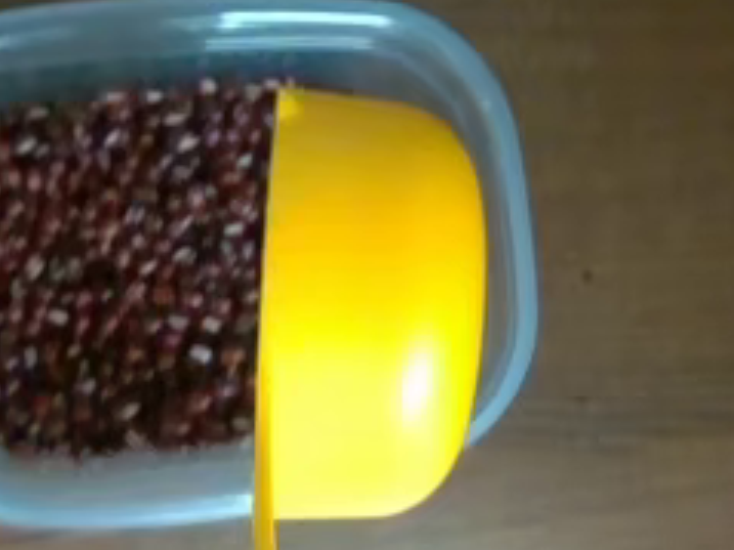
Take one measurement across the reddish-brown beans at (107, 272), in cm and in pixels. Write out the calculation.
Real span ≈ 8.8 cm
Edges: (92, 100), (123, 449)
Span in the image = √((123 - 92)² + (449 - 100)²) = 350 px
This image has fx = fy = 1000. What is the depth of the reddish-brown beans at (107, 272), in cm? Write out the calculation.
Depth = focal length × real span / span in the image = 1000 × 8.8 / 350 = 25.1 cm
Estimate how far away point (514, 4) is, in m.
0.334
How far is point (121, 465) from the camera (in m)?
0.251
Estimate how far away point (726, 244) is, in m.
0.356
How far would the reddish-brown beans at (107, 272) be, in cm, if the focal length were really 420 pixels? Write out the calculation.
Depth = focal length × real span / span in the image = 420 × 8.8 / 350 = 10.6 cm
